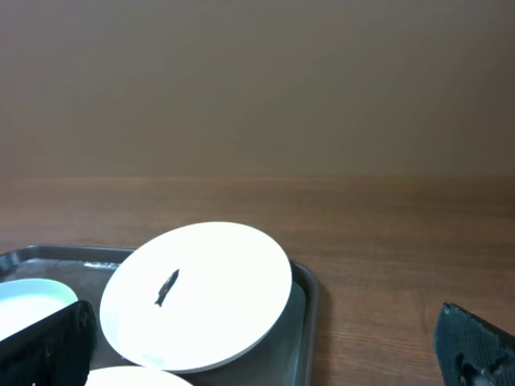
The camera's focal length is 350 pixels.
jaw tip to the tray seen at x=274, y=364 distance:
9 inches.
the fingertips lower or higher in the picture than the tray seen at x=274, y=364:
Higher.
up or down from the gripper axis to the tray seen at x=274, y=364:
Down.
